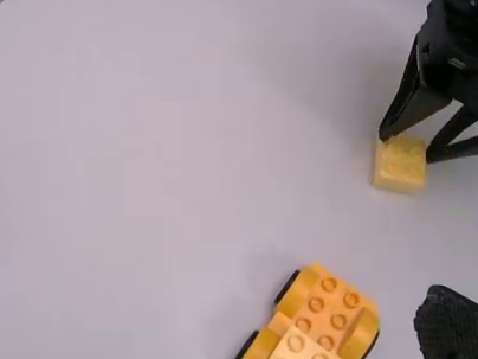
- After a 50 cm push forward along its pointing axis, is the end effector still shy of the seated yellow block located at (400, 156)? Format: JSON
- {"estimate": false}
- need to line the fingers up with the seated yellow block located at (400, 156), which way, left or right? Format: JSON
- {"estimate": "right"}
